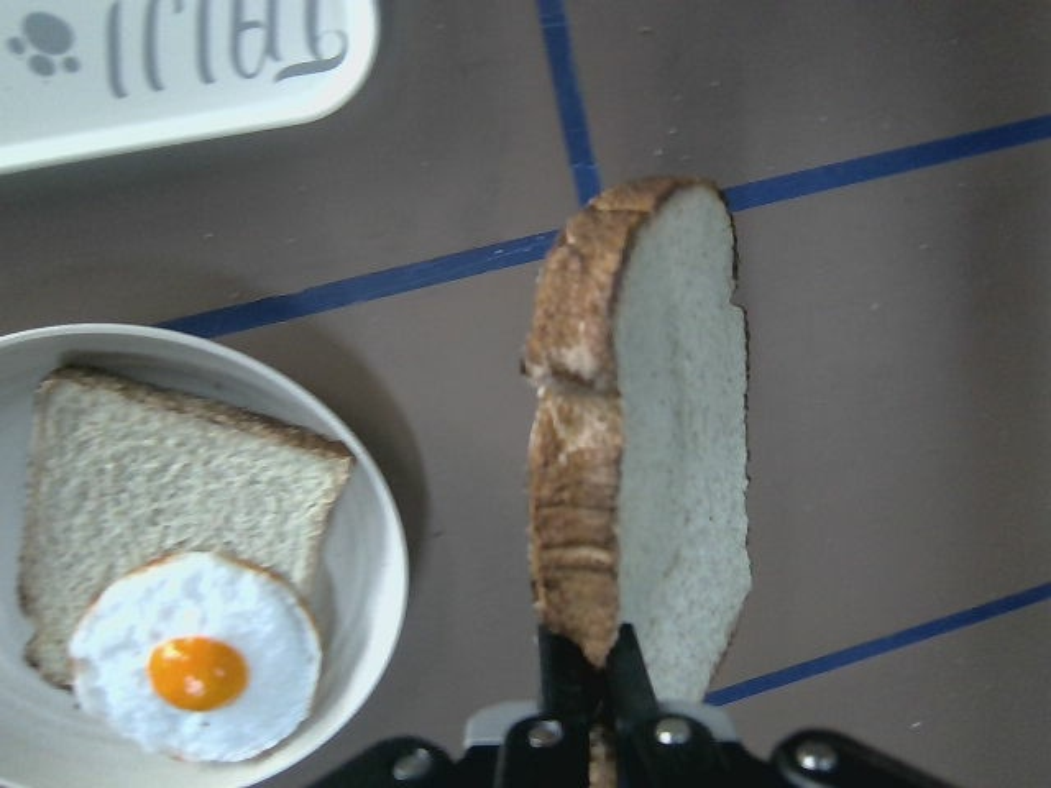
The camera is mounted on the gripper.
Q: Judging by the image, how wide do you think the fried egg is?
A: About 91 millimetres
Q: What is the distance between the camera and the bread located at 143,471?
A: About 274 millimetres
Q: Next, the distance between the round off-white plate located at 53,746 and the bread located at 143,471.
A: About 129 millimetres
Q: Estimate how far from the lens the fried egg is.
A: About 286 millimetres
